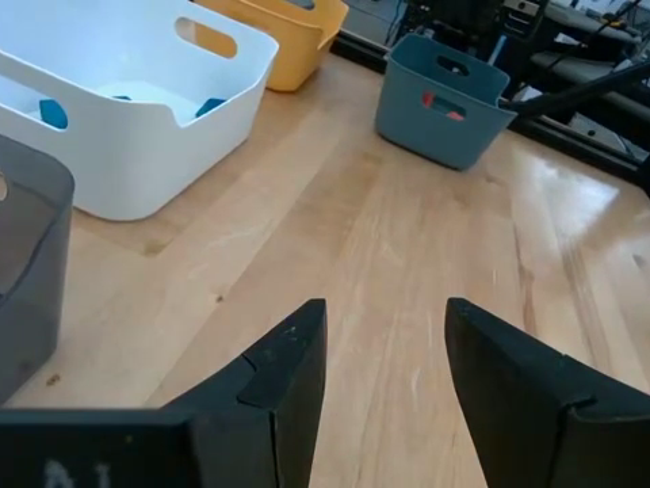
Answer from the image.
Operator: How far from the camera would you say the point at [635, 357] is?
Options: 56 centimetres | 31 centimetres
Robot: 31 centimetres
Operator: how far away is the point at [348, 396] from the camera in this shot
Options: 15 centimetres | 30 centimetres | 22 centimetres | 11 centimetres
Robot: 22 centimetres
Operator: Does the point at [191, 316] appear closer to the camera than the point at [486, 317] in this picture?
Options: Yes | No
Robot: No
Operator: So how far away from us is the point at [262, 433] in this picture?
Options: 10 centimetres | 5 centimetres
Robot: 5 centimetres
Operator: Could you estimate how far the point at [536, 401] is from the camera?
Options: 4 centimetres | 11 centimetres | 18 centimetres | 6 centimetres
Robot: 6 centimetres
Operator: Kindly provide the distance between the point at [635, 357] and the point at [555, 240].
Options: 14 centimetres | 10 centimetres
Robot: 14 centimetres
